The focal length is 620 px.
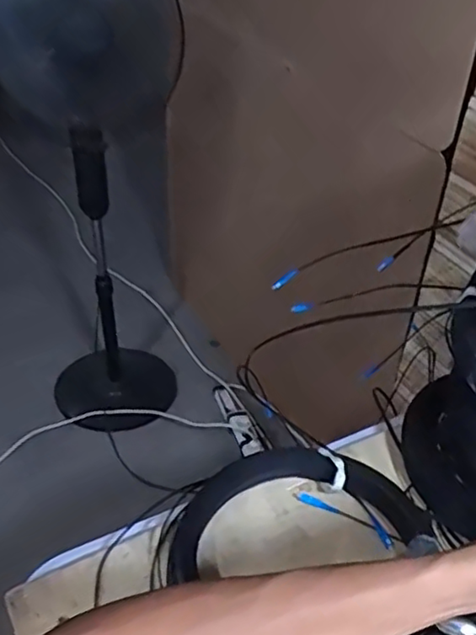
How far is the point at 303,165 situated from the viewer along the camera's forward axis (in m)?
2.040

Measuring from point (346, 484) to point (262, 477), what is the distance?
10.8 centimetres

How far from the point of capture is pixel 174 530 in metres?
0.721

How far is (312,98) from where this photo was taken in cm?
183.4

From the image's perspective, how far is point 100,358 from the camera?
2.126 m

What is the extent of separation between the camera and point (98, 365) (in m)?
2.099

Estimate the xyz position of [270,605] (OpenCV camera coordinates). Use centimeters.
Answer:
(1.8, 15.9, 32.4)

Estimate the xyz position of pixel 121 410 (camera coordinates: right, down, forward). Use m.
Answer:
(-0.354, 0.298, 1.954)

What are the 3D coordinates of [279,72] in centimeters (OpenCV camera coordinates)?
(11.6, -61.6, 172.0)

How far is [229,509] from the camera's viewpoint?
74.3 cm

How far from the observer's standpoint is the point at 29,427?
1.950m

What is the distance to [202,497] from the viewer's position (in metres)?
0.732

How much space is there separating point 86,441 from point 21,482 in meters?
0.209

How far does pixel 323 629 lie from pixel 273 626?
1.14 inches

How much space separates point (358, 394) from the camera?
69.01 inches
